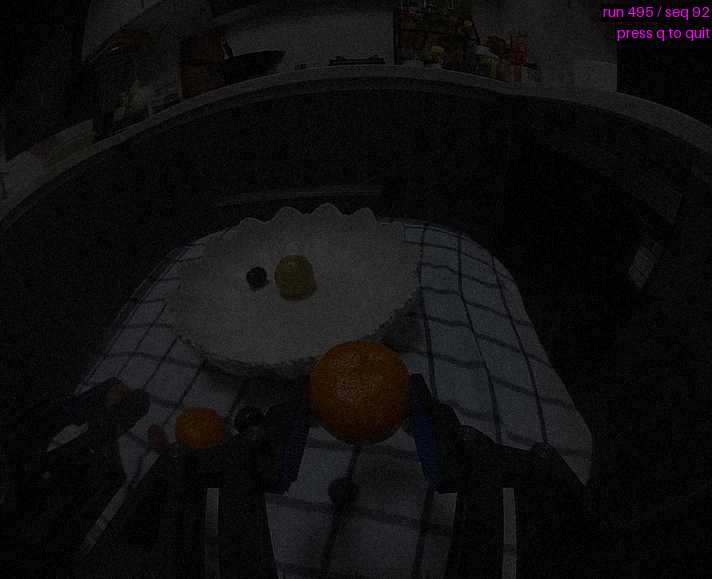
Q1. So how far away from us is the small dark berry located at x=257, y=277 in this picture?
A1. 328mm

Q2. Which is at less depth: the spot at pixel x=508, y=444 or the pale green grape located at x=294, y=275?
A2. the spot at pixel x=508, y=444

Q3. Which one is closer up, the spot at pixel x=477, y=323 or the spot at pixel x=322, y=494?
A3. the spot at pixel x=322, y=494

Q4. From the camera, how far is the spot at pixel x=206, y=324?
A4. 268mm

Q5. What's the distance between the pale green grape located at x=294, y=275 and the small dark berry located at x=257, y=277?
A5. 60mm

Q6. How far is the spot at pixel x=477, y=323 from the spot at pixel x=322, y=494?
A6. 229mm

